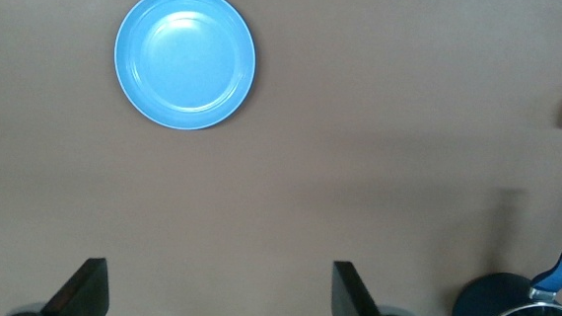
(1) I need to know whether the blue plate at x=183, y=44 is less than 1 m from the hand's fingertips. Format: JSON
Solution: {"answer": true}
